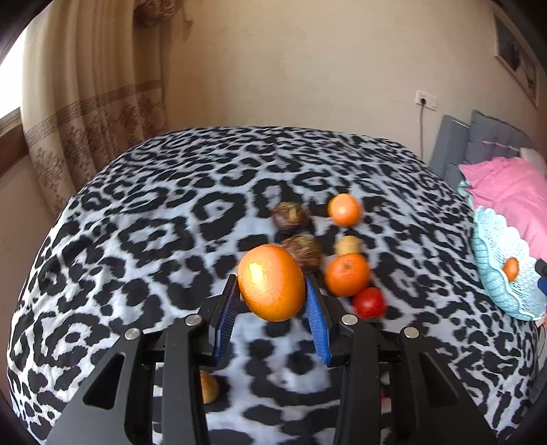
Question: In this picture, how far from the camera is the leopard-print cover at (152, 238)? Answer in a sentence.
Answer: I'd estimate 8.2 inches.

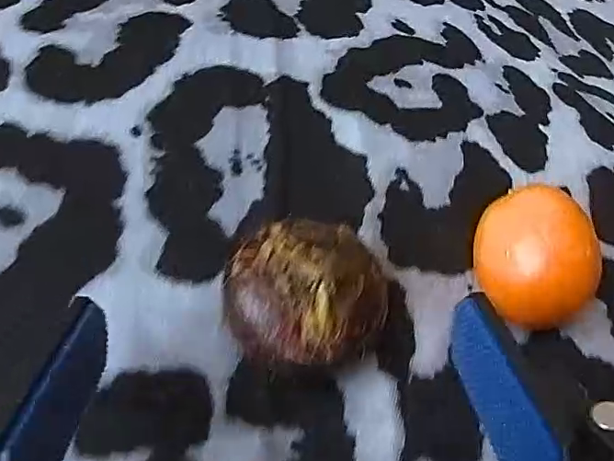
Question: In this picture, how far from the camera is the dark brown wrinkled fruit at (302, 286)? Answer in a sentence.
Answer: I'd estimate 4.9 inches.

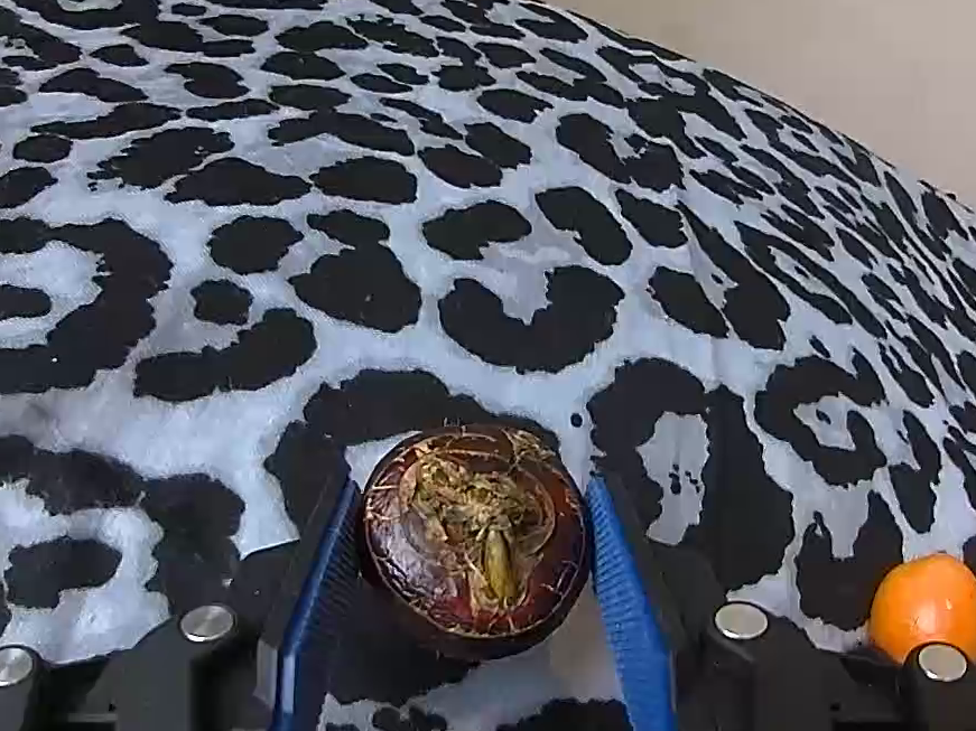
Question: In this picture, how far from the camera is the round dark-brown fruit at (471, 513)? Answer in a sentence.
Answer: I'd estimate 4.2 inches.

